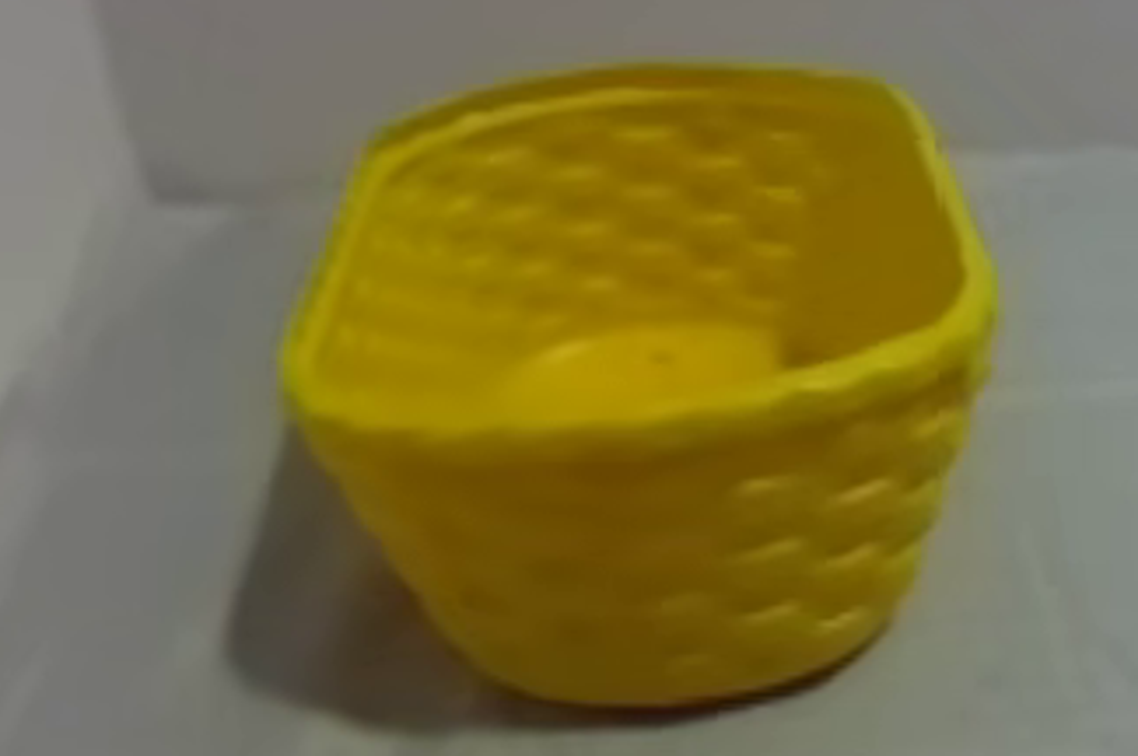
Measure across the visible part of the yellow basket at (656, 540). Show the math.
Actual size ≈ 17.4 cm
Edge pixels: (288, 386), (975, 386)
Apparent size = 975 - 288 = 687 px
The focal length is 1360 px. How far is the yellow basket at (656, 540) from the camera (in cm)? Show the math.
Distance from the camera = focal length * actual size / apparent size = 1360 * 17.4 / 687 = 34.4 cm
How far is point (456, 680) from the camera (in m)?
0.406
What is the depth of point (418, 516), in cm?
32.6
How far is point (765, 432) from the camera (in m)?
0.312
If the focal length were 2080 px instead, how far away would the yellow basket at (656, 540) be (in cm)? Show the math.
Distance from the camera = focal length * actual size / apparent size = 2080 * 17.4 / 687 = 52.7 cm
